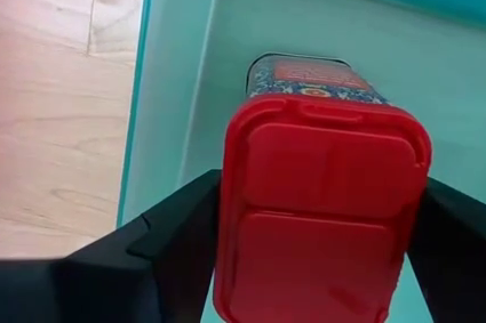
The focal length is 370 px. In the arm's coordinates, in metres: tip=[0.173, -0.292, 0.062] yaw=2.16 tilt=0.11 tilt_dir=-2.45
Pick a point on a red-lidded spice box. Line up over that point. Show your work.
Red-lidded spice box: at (316, 211)
Spot straight below the gripper: (312, 182)
Error right in the picture ≈ 0.000 m
Error up in the picture ≈ 0.001 m
Picture right, in the arm's axes = (cos(yaw), sin(yaw)) = (cos(2.16), sin(2.16)) = (-0.556, 0.831)
Picture up, in the arm's axes = (-sin(yaw), cos(yaw)) = (-0.831, -0.556)
Move = error right * picture right + error up * picture up = 0.000 * (-0.556, 0.831) + 0.001 * (-0.831, -0.556) = (-0.001, -0.001) m
New position = tip + move = (0.173, -0.292) + (-0.001, -0.001) = (0.172, -0.293) m
Distance to move = sqrt((-0.001)^2 + (-0.001)^2) = 0.001 m
Lined up before moving (within 0.02 m)? 0.001 < 0.02, so yes
